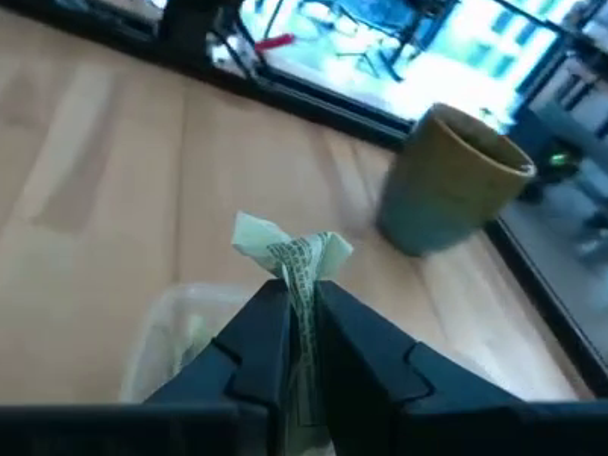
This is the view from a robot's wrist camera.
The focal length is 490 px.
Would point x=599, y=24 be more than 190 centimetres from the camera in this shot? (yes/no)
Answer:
yes
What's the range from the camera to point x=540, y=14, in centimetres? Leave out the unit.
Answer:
404.0
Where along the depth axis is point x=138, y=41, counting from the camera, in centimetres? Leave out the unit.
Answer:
49.2
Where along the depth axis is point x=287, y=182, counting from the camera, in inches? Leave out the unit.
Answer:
17.6
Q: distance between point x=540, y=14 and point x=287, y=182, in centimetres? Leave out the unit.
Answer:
438.3
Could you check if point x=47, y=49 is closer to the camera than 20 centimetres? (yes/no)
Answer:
no
